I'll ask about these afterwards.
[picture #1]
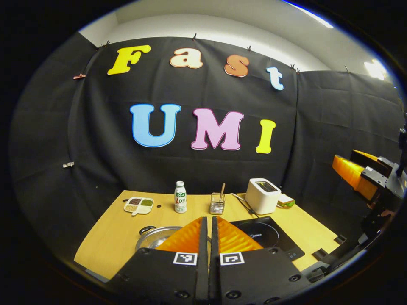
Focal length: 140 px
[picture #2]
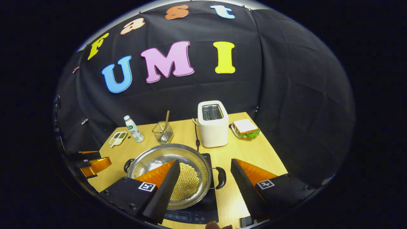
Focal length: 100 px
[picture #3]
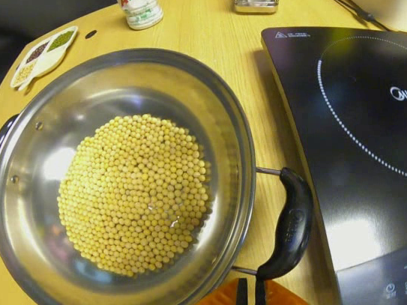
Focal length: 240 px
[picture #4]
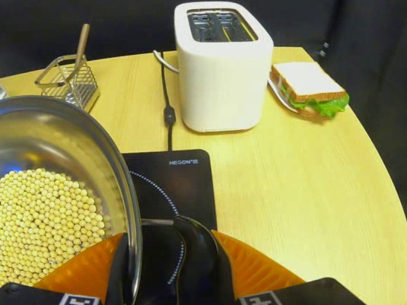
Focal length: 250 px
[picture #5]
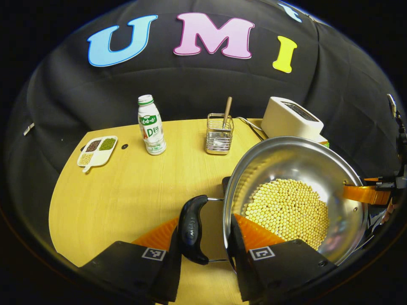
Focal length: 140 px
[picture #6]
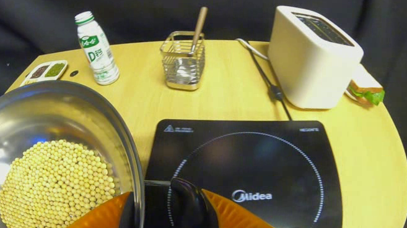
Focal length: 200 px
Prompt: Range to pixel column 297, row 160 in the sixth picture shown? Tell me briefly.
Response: Looks like 10 inches.

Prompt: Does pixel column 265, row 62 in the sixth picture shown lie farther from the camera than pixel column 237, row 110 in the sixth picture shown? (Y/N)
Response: Y

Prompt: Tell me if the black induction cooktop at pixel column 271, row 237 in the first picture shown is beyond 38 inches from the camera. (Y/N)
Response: N

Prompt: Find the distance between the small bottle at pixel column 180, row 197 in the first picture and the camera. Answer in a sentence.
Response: It's 25 inches away.

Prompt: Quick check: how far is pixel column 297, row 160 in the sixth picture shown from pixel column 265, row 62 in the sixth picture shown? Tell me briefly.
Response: roughly 13 inches

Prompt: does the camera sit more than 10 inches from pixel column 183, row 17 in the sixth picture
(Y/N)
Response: Y

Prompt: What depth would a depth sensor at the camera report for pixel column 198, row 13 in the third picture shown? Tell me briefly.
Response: About 15 inches.

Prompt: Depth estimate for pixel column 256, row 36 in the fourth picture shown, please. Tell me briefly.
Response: Roughly 11 inches from the viewpoint.

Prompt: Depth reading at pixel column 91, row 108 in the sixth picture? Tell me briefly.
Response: Maybe 7 inches.

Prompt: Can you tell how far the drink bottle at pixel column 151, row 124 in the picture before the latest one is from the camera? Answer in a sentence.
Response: The depth is 13 inches.

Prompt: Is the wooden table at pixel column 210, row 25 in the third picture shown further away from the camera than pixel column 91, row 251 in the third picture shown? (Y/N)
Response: Y

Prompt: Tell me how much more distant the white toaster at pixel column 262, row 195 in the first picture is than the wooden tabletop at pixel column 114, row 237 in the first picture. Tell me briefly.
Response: Just about 9 inches.

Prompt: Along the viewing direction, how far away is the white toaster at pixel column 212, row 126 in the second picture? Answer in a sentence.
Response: I'd estimate 16 inches.

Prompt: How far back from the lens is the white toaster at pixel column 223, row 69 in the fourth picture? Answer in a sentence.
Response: That's 11 inches.

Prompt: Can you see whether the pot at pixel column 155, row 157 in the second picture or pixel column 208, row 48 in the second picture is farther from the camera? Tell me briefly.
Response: Probably pixel column 208, row 48 in the second picture.

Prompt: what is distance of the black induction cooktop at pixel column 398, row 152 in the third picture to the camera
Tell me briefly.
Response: 6 inches or so.

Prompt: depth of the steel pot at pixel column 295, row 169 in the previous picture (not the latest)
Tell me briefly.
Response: 9 inches from the camera.

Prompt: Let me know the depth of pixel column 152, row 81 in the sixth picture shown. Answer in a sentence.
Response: That's 18 inches.

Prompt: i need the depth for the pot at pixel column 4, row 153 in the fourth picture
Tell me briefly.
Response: 8 inches, roughly.

